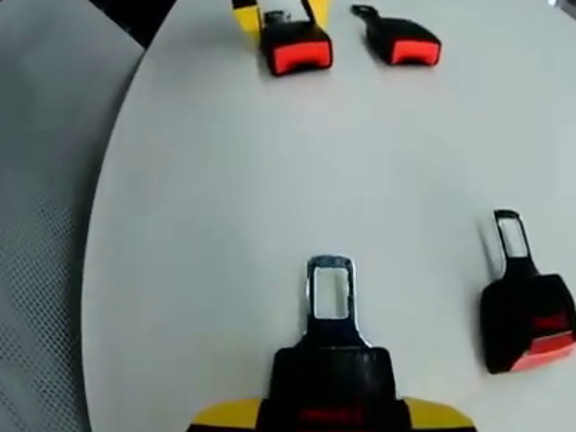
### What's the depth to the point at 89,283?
6.2 in

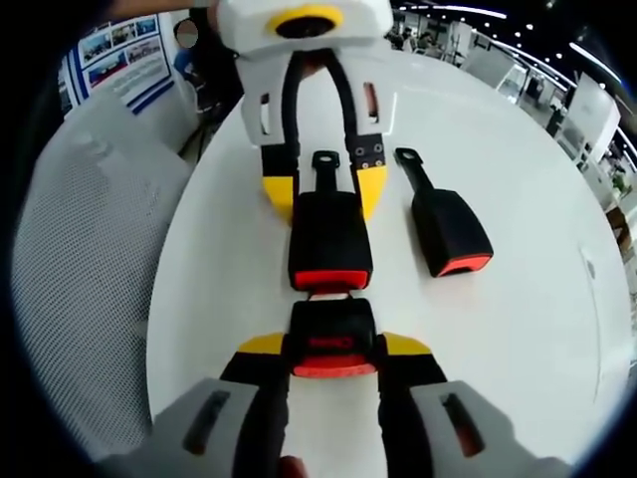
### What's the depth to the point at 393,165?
8.2 in

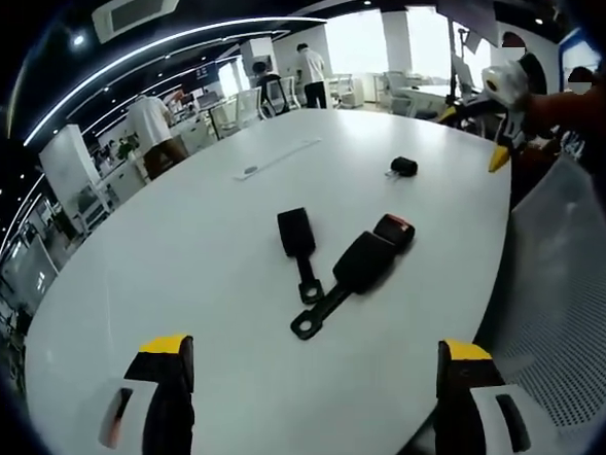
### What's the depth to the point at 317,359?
7.8 in

